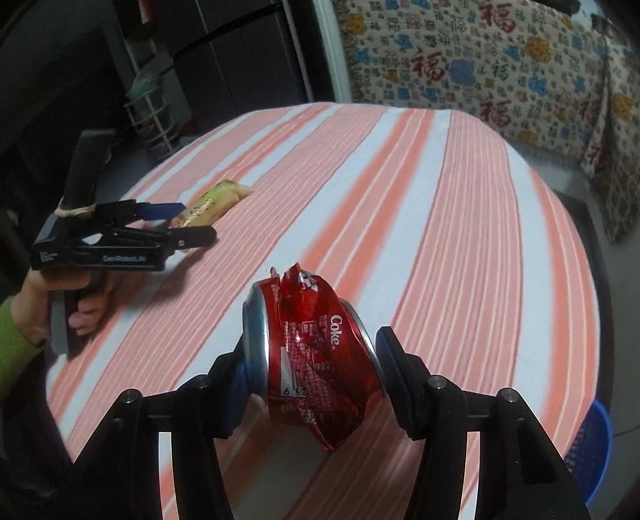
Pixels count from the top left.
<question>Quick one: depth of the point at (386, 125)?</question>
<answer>Its depth is about 12.5 inches.</answer>
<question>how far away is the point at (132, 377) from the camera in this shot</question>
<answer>6.0 inches.</answer>
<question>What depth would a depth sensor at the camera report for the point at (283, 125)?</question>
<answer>It's about 15.3 inches away.</answer>
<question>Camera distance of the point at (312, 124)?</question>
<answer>Approximately 14.4 inches.</answer>
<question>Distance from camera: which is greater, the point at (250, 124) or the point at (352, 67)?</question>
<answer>It would be the point at (352, 67).</answer>
